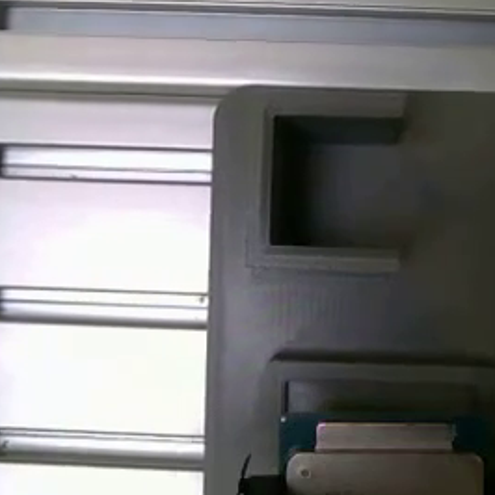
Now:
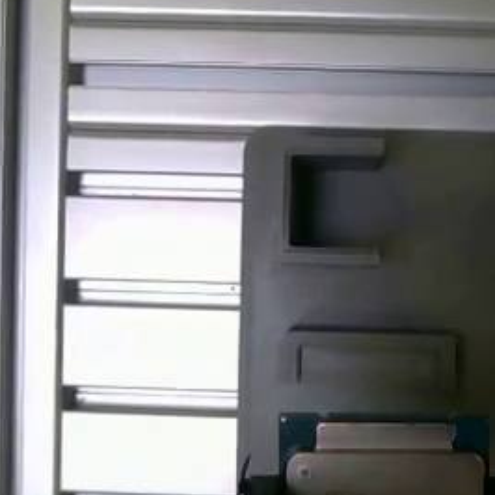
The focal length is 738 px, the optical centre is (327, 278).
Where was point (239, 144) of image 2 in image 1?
[208, 109]
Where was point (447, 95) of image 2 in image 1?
[487, 46]
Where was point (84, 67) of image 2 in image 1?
[5, 7]
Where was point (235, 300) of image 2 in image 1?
[201, 316]
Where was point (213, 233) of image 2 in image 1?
[172, 228]
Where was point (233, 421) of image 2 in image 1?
[199, 477]
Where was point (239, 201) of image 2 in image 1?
[207, 186]
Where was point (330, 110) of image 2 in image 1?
[331, 65]
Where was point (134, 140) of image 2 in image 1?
[71, 103]
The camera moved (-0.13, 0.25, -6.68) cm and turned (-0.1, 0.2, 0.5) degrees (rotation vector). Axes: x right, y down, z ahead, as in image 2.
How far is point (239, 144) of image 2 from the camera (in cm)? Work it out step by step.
Same point in image 1: (208, 109)
Lens distortion: small
With the camera's turn undone = (208, 109) rotated by (0.1, -0.2, -0.5) degrees = (204, 109)
Disparity in x = 204 - 239 = -35 px
Pixels from centre = 204 - 327 = -123 px
Depth = (focal length × move right - pixels from centre × move ahead) / disparity = (738 × (-0.13) - (-123) × (-6.68)) / (-35) = (-95.94 - 821.64) / (-35) = -917.58 / (-35) = 26.2 cm
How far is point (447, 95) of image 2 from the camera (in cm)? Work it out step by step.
Same point in image 1: (487, 46)
Lens distortion: small
With the camera's turn undone = (487, 46) rotated by (0.1, -0.2, -0.5) degrees = (482, 43)
Disparity in y = 43 - 95 = -52 px
Pixels from centre = 43 - 278 = -235 px
Depth = (focal length × move down - pixels from centre × move ahead) / disparity = (738 × 0.25 - (-235) × (-6.68)) / (-52) = (184.5 - 1569.8) / (-52) = -1385.3 / (-52) = 26.6 cm
